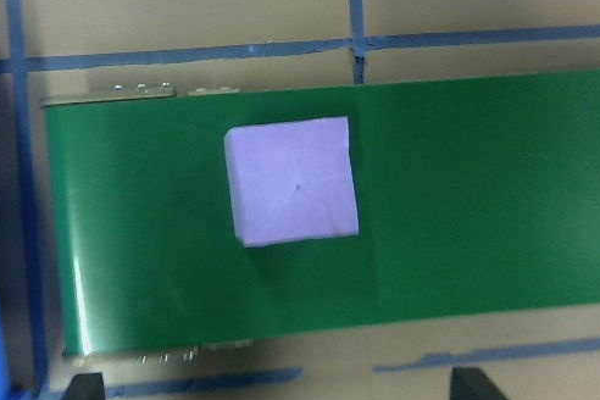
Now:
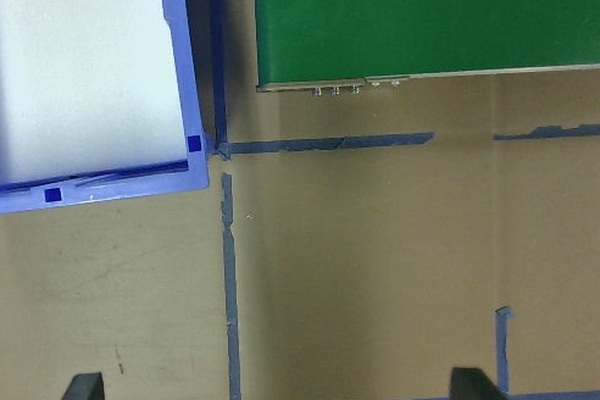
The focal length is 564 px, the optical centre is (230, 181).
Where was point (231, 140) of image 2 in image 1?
[54, 388]
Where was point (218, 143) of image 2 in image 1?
[38, 392]
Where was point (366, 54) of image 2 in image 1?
[199, 315]
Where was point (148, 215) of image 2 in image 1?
out of view
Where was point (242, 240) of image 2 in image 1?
out of view
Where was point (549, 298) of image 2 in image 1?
out of view
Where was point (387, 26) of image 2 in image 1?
[224, 278]
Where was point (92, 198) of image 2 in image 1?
out of view
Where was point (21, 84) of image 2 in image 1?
out of view
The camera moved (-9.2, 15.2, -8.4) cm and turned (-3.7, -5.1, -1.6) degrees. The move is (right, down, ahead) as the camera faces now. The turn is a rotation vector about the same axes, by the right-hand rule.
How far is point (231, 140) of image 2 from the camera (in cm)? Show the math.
Match in image 1: (54, 388)
Lens distortion: small
Corrected for the turn = (54, 388) rotated by (3.7, 5.1, 1.6) degrees = (106, 339)
Parallax in y = 339 - 140 = 199 px
Pixels from centre = 339 - 181 = 158 px
Depth = (focal length × move down - pixels from centre × move ahead) / parallax = (564 × 15.2 - 158 × (-8.4)) / 199 = (8572.8 - (-1327.2)) / 199 = 9900 / 199 = 49.7 cm
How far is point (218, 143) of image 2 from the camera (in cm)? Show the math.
Match in image 1: (38, 392)
Lens distortion: small
Corrected for the turn = (38, 392) rotated by (3.7, 5.1, 1.6) degrees = (91, 342)
Parallax in y = 342 - 143 = 199 px
Pixels from centre = 342 - 181 = 161 px
Depth = (focal length × move down - pixels from centre × move ahead) / parallax = (564 × 15.2 - 161 × (-8.4)) / 199 = (8572.8 - (-1352.4)) / 199 = 9925.2 / 199 = 49.9 cm
